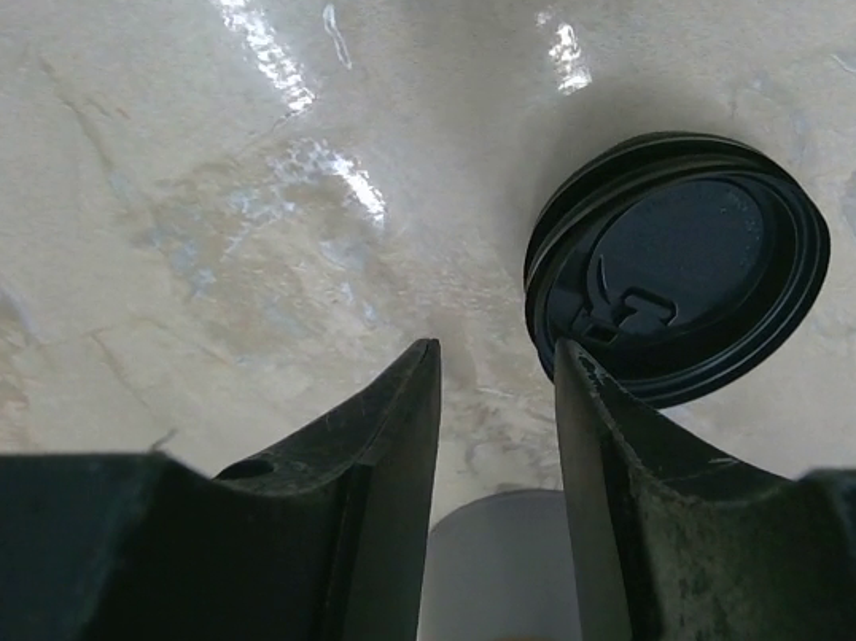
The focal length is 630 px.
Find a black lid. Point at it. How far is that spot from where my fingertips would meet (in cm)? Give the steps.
Where the fingertips would meet: pixel (496, 350), depth ≈ 14.9 cm
Black lid: pixel (678, 253), depth ≈ 19.3 cm
Forward = object depth − fingertip depth = 19.3 − 14.9 = 4.4 cm
Right of the fingertips ≈ 5.6 cm
Down from the fingertips ≈ -2.5 cm
Distance = √(forward² + right² + down²) = √(4.4² + 5.6² + (-2.5)²) = 7.5 cm
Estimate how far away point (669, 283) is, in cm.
20.0
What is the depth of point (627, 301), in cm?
19.9
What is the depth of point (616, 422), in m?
0.092
